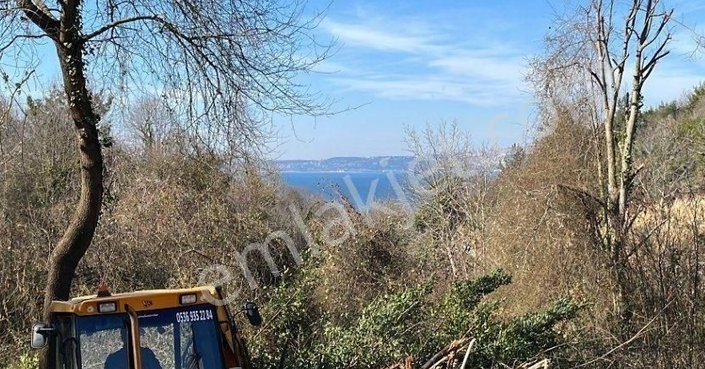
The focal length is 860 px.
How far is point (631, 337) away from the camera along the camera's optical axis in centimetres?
998

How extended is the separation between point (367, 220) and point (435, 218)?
551cm

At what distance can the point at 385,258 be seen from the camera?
15.5 metres

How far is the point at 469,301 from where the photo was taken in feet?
35.6

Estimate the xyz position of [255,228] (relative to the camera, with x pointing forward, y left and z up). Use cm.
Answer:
(1608, 176, -81)

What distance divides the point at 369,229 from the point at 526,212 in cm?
332

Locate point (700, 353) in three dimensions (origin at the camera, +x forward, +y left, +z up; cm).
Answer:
(999, -415, -202)

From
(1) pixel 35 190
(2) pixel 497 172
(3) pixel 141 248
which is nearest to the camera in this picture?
(3) pixel 141 248

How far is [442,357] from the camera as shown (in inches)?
354

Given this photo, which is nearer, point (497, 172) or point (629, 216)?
point (629, 216)

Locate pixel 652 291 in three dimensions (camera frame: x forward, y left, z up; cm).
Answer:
(1016, -362, -129)

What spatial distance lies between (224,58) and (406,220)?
9.98m

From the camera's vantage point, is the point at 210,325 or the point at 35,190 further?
the point at 35,190

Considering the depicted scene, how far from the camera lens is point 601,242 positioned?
429 inches

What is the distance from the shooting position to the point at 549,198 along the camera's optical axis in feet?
40.7

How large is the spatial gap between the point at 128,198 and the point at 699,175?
14115 millimetres

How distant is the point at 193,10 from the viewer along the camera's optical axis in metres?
8.65

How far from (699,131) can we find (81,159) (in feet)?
75.3

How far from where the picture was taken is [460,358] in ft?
29.8

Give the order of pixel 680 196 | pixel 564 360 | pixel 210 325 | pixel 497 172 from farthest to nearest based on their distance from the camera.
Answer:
pixel 497 172
pixel 680 196
pixel 564 360
pixel 210 325

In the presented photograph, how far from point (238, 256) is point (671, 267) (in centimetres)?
768

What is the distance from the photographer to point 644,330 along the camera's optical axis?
944 cm

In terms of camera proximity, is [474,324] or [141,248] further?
[141,248]
